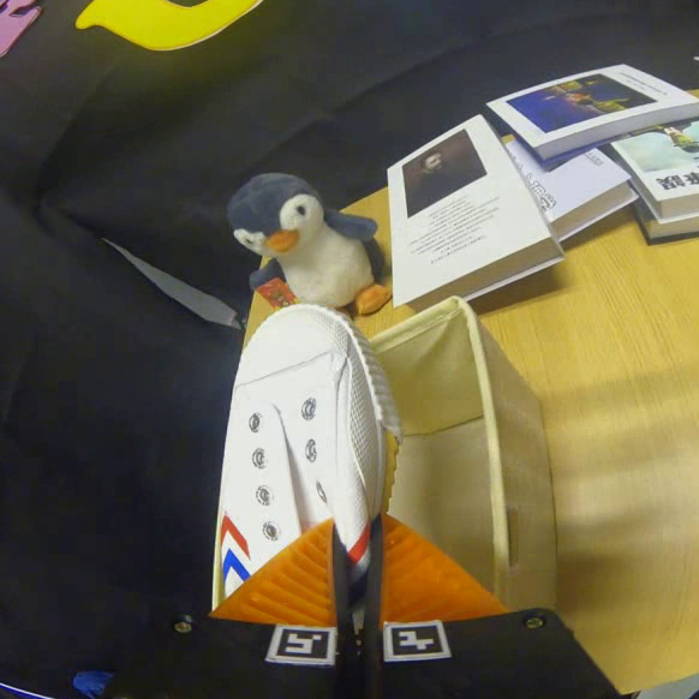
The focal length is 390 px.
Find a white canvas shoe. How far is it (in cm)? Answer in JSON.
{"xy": [297, 435], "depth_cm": 14.4}
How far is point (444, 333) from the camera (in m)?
0.215
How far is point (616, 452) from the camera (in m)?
0.261
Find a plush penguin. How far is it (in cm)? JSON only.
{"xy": [308, 243], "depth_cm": 40.9}
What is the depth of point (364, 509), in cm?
12.2
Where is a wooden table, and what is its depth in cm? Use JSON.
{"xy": [658, 339], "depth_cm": 26.6}
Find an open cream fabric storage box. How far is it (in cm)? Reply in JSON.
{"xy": [472, 449], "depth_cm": 33.2}
